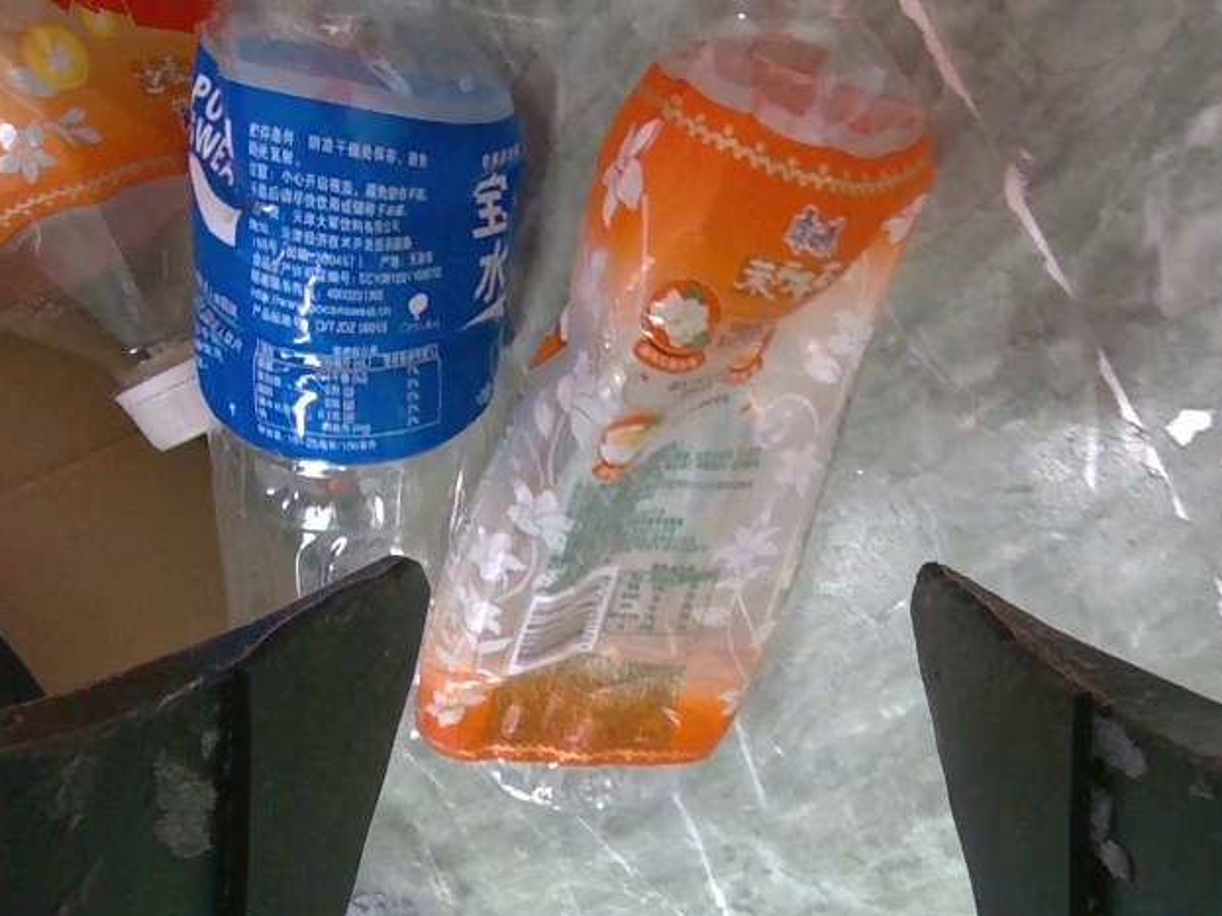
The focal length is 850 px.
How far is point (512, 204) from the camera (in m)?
0.175
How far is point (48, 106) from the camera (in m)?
0.157
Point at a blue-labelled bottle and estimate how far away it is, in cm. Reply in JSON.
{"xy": [352, 142], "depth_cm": 14.0}
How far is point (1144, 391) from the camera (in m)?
0.169
